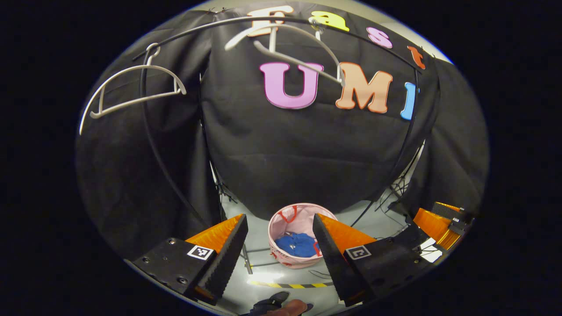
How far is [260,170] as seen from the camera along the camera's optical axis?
32.31 inches

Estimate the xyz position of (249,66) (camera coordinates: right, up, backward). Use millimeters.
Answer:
(-148, 500, -500)

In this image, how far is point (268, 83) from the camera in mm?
553

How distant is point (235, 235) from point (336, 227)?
0.309 ft

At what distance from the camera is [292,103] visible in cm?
60.5

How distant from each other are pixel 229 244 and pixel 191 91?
79.4 cm

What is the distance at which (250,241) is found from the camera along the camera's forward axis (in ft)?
3.16

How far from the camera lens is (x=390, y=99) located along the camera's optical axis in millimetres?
507

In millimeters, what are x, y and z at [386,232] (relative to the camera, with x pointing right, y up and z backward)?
(1017, -782, -899)

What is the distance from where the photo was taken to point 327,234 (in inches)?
4.06

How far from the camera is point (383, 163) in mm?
678

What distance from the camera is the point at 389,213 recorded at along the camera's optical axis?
1044 mm

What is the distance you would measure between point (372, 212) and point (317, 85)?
135.7 centimetres

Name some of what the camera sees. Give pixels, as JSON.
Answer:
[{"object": "shoe", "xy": [275, 298]}]

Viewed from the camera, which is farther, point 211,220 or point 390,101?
point 211,220

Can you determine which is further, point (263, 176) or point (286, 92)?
point (263, 176)

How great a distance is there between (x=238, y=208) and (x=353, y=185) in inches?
41.93

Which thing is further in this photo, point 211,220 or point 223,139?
point 211,220
